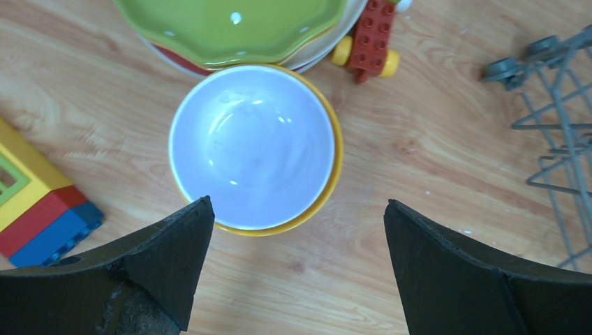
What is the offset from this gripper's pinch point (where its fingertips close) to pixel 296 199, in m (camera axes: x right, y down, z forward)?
(-0.002, 0.004, 0.067)

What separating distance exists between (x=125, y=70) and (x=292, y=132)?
174 millimetres

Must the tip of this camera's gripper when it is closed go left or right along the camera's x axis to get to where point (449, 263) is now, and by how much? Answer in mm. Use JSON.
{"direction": "right", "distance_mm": 44}

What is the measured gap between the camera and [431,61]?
1.028ft

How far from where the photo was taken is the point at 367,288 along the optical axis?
0.329 metres

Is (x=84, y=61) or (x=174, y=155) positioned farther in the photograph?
(x=84, y=61)

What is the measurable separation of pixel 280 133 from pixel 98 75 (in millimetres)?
183

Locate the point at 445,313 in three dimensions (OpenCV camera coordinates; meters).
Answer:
(0.043, 0.042, 0.089)

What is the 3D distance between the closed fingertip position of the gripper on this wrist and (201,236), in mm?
47

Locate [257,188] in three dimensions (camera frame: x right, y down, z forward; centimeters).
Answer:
(-3.2, 1.3, 21.9)

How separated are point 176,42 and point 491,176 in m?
0.342

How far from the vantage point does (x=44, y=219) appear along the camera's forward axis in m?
0.242

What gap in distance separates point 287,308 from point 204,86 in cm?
23.9

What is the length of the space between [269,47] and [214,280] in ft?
0.741

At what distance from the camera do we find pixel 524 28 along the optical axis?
1.069 feet

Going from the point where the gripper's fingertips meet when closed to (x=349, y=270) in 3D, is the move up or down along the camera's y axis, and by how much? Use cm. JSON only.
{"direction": "down", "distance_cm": 9.0}

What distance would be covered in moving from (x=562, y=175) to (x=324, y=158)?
323 millimetres

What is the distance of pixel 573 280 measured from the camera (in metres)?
0.055

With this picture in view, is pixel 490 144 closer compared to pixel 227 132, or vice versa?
pixel 227 132

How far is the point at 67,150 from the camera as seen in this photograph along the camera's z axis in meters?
0.268

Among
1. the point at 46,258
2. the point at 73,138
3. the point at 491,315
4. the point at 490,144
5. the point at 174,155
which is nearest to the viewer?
the point at 491,315

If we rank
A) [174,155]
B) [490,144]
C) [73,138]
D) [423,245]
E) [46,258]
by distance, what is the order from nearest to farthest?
[423,245] < [174,155] < [46,258] < [73,138] < [490,144]

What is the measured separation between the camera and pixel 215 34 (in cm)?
21.7

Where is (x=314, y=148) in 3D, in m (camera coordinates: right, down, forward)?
(0.009, -0.016, 0.215)

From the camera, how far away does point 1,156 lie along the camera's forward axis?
9.14 inches

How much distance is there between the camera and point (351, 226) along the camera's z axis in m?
0.318

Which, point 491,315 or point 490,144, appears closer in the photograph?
point 491,315
